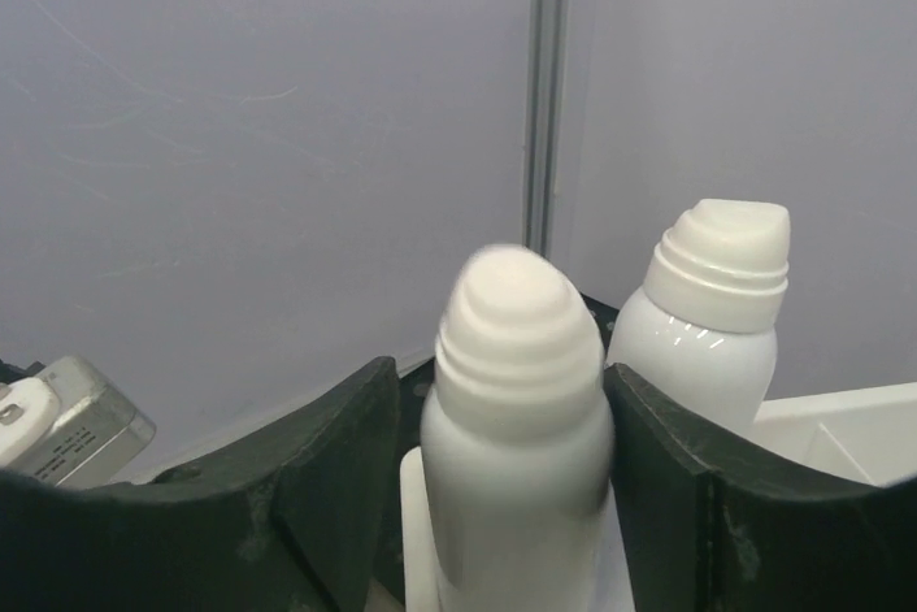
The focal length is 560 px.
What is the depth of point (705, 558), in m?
0.071
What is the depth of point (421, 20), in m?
0.537
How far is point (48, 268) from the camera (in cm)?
44.0
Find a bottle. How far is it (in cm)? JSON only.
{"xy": [517, 430], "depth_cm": 10.6}
